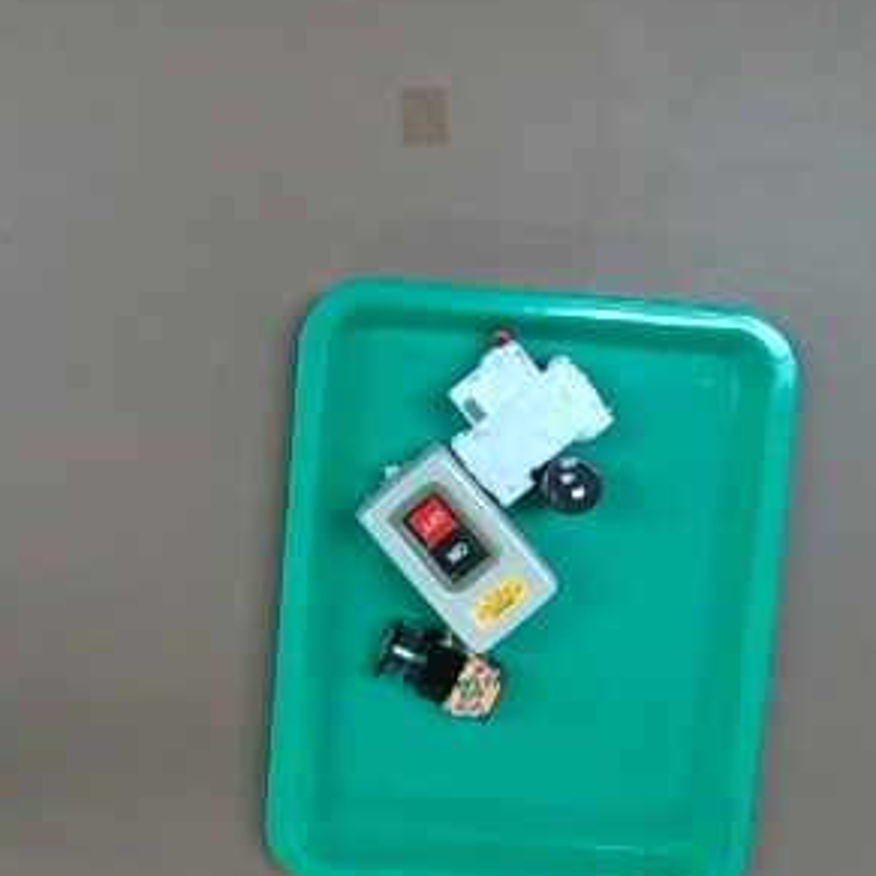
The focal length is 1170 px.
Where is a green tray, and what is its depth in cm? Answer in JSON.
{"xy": [594, 796], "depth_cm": 65.5}
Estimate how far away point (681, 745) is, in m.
0.65
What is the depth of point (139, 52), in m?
0.62
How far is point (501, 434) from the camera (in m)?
0.60
